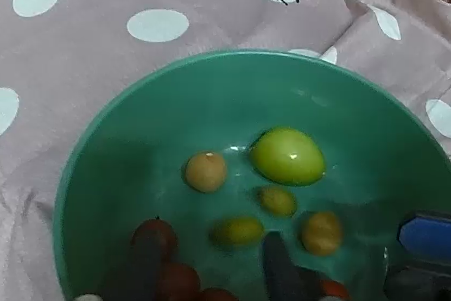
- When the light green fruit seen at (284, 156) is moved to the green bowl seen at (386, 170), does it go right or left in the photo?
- Right.
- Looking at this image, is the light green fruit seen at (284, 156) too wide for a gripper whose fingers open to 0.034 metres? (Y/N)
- Y.
